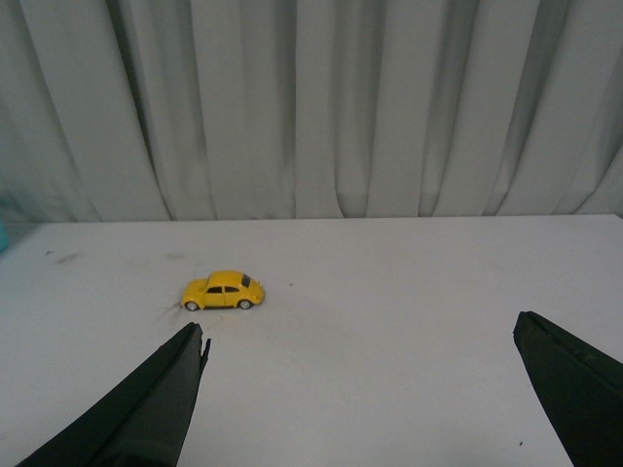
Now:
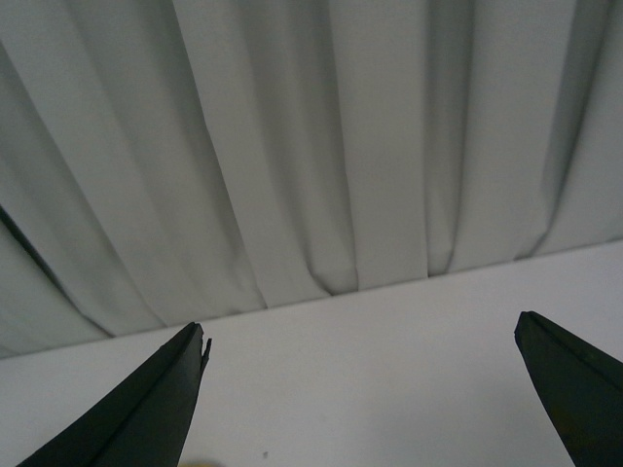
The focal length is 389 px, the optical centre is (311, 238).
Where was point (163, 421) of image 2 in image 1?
on the gripper
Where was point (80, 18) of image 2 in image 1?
out of view
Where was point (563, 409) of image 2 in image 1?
on the gripper
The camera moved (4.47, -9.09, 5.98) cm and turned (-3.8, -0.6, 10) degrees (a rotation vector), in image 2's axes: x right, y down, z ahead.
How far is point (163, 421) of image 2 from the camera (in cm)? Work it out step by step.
In image 1: it moves with the camera, so can't triangulate
Depth ≈ 8.0 cm
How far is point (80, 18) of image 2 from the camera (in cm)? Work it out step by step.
In image 1: out of view, so can't triangulate
Depth ≈ 30.1 cm
